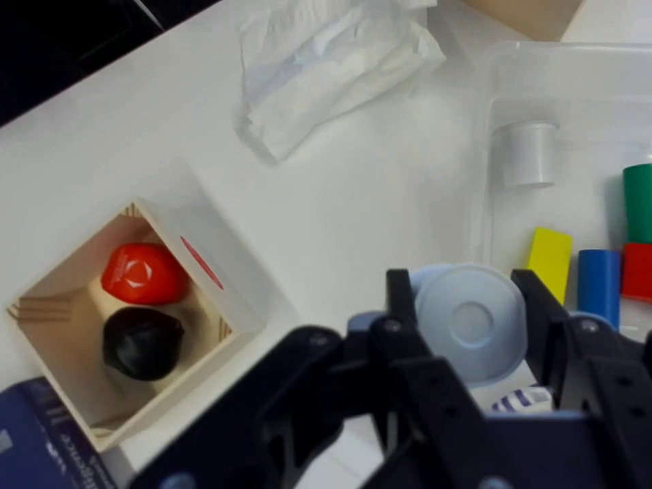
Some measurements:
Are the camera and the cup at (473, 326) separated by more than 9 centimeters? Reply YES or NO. YES
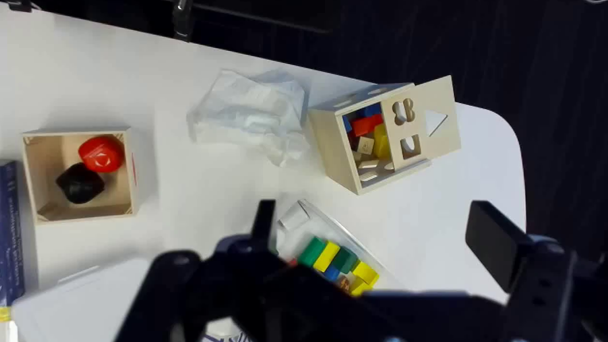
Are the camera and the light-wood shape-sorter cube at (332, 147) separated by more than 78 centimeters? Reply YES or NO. NO
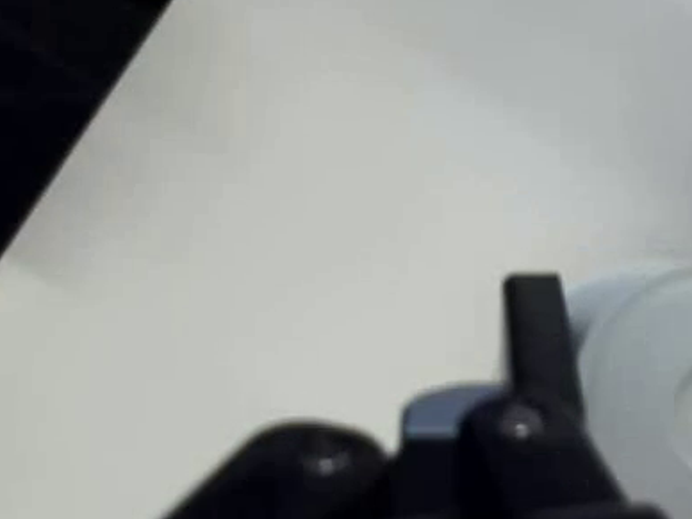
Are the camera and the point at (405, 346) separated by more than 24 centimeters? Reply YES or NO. YES
